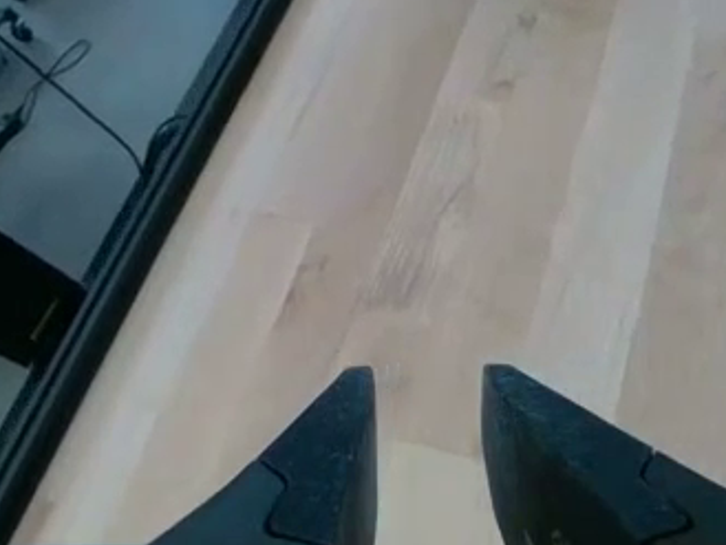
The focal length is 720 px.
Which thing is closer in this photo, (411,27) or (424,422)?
(424,422)

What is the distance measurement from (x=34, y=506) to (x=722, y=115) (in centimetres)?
43.0

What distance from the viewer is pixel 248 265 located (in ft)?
1.435

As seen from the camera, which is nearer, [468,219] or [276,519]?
[276,519]

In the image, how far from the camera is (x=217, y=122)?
20.21 inches

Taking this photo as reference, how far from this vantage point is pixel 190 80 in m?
2.283

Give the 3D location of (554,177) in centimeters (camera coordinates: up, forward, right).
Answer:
(5.0, 37.7, 10.1)

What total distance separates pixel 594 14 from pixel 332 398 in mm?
399

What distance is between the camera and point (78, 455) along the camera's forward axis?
1.367ft

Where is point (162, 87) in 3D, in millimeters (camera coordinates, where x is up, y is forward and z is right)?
(615, 2352, -666)

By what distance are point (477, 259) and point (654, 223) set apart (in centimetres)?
8.7

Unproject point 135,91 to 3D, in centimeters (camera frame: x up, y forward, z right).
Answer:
(61.3, 240.2, -77.0)

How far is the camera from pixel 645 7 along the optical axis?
0.411 meters

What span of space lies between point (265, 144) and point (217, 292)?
11.4 cm

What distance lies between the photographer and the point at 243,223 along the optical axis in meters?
0.458

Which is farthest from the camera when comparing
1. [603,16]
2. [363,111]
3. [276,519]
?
[363,111]

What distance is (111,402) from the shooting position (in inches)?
16.81

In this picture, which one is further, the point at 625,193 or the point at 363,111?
the point at 363,111

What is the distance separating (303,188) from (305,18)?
169 mm

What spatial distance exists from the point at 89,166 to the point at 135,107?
0.827ft

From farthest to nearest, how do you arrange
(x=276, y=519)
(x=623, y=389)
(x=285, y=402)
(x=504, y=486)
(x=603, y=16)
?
(x=603, y=16)
(x=285, y=402)
(x=623, y=389)
(x=504, y=486)
(x=276, y=519)

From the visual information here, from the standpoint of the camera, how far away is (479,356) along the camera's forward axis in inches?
13.55

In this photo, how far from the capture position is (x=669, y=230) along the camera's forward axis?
0.336 m
